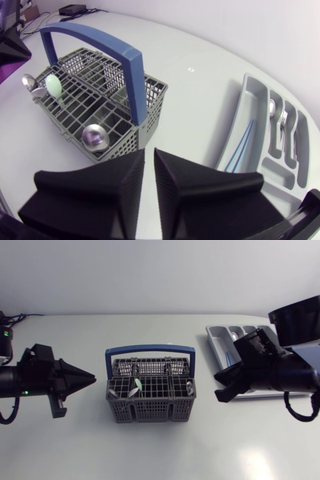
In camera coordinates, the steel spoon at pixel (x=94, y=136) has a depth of 140 mm.
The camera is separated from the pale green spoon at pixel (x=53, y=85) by 179 mm.
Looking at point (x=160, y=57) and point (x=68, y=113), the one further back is point (x=160, y=57).
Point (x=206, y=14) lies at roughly 507 mm from the camera.
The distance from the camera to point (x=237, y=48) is 546 mm.
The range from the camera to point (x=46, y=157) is 247 mm.
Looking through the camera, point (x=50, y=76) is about 174 mm away.
